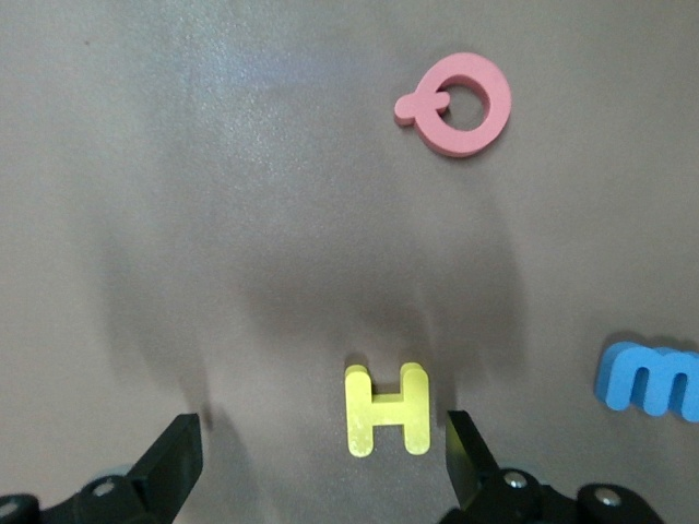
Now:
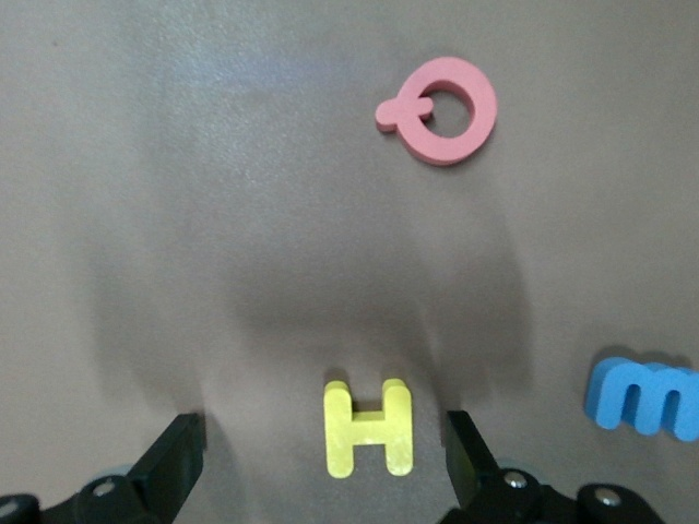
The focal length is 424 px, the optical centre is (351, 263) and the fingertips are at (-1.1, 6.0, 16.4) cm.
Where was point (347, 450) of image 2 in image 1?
[367, 430]
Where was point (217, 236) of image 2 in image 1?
[242, 226]
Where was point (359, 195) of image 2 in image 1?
[378, 187]
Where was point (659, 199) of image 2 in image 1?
[668, 189]
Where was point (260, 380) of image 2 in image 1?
[280, 364]
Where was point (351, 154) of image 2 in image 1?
[370, 147]
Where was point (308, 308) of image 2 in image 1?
[329, 295]
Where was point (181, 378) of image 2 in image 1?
[194, 367]
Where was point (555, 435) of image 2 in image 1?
[565, 416]
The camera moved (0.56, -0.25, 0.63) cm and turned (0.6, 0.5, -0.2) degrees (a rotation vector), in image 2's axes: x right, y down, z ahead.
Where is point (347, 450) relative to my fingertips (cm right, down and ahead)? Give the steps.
Same point in image 1: (367, 430)
Lens distortion: small
Corrected for the turn = (367, 430) rotated by (-0.6, -0.5, 0.2) degrees = (363, 435)
Parallax in x = 363 − 347 = 16 px
Pixels from centre = 363 − 351 = 12 px
Depth = (focal length × move right − pixels from centre × move ahead) ÷ parallax = (424 × 0.56 − 12 × 0.63) ÷ 16 = (237.44 − 7.56) ÷ 16 = 229.88 ÷ 16 = 14.4 cm
Right of the camera = (x − centre x) × depth ÷ focal length = (347 − 351) × 14.4 ÷ 424 = -0.1 cm
Down from the camera = (y − centre y) × depth ÷ focal length = (450 − 263) × 14.4 ÷ 424 = 6.4 cm
Offset = (right, down, depth) − fingertips = (-0.1, 6.4, 14.4) − (-1.1, 6.0, 16.4) = (1.0, 0.4, -2.0) cm
Would the fingertips close on that exact spot? yes
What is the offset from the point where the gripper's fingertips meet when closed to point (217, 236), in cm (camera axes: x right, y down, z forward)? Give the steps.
Same point in image 1: (242, 226)
Lens distortion: small
Corrected for the turn = (242, 226) rotated by (-0.6, -0.5, 0.2) degrees = (238, 230)
Parallax in x = 238 − 217 = 21 px
Pixels from centre = 238 − 351 = -113 px
Depth = (focal length × move right − pixels from centre × move ahead) ÷ parallax = (424 × 0.56 − (-113) × 0.63) ÷ 21 = (237.44 − (-71.19)) ÷ 21 = 308.63 ÷ 21 = 14.7 cm
Right of the camera = (x − centre x) × depth ÷ focal length = (217 − 351) × 14.7 ÷ 424 = -4.6 cm
Down from the camera = (y − centre y) × depth ÷ focal length = (236 − 263) × 14.7 ÷ 424 = -0.9 cm
Offset = (right, down, depth) − fingertips = (-4.6, -0.9, 14.7) − (-1.1, 6.0, 16.4) = (-3.5, -6.9, -1.7) cm
Would the fingertips close on that exact spot? no
